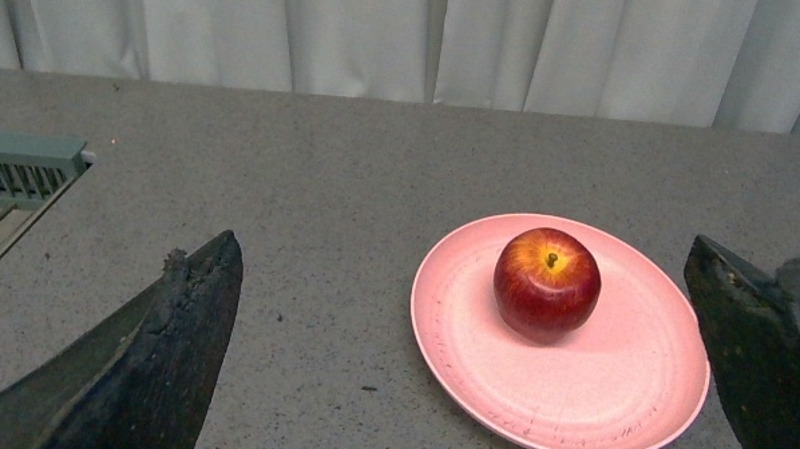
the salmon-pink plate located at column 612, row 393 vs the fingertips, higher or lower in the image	Lower.
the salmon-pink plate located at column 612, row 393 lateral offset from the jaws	Right by 13.5 cm.
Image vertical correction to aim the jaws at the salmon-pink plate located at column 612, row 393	Down.
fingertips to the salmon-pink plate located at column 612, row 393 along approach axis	16.4 cm.
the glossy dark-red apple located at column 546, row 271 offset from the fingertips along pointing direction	21.4 cm.
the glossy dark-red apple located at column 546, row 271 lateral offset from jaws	Right by 8.9 cm.
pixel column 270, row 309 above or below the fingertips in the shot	Below.
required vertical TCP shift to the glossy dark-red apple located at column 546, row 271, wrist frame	Down by 20.1 cm.
